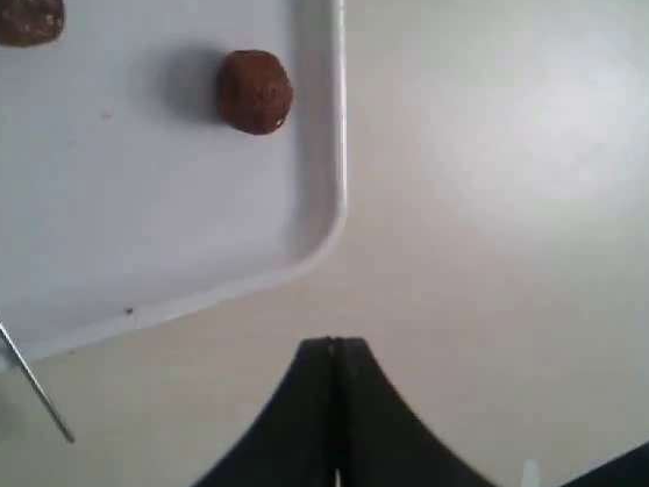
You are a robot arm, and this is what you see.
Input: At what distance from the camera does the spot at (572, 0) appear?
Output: Estimated at 277 millimeters.
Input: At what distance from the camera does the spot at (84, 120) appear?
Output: Estimated at 184 millimeters.
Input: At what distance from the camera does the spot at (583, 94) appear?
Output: Estimated at 305 millimeters.
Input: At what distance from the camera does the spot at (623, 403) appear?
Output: Estimated at 454 millimeters.
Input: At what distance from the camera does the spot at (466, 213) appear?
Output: Estimated at 292 millimeters.
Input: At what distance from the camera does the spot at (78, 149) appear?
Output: Estimated at 186 millimeters.
